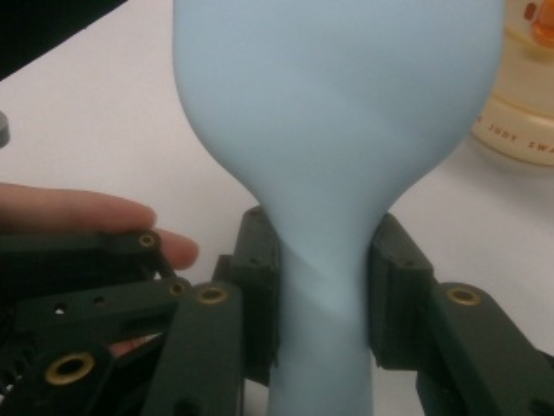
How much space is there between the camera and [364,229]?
88mm

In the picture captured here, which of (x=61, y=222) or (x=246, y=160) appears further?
(x=61, y=222)

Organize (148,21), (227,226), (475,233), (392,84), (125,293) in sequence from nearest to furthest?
(392,84), (125,293), (475,233), (227,226), (148,21)

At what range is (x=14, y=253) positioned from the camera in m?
0.111

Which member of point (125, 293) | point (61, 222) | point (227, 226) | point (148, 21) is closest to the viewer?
point (125, 293)

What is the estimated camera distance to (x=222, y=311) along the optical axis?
66 millimetres

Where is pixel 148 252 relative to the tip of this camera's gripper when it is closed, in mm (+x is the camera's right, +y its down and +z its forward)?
(-56, 9, 24)

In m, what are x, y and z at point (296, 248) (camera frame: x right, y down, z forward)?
(0.005, 0.010, 0.089)

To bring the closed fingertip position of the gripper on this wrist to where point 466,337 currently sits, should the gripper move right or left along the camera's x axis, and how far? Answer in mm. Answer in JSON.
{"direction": "right", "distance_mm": 20}

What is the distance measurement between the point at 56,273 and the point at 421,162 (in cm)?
11.0

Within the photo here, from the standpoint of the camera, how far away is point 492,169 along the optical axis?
20.7 cm

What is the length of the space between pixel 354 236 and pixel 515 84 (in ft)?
0.455

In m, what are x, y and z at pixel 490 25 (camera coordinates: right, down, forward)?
(0.043, -0.036, 0.074)

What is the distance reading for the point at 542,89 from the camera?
0.163m

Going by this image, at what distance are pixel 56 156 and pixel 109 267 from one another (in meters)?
0.199

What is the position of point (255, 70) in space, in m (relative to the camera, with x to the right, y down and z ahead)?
(-0.004, -0.028, 0.077)

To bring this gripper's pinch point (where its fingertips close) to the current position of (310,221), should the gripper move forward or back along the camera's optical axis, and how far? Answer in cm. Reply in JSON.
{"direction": "back", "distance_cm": 2.6}

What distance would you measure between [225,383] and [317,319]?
4.0cm

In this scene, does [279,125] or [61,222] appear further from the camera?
[61,222]

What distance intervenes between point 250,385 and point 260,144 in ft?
0.419

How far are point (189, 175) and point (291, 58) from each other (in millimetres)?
184

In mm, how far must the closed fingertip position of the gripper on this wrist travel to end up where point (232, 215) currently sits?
117

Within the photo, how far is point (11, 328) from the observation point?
100 millimetres

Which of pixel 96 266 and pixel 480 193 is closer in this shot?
pixel 96 266

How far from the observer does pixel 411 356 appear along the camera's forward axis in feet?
0.263

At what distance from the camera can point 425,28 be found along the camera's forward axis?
2.81 inches

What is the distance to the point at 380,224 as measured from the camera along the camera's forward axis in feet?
0.303
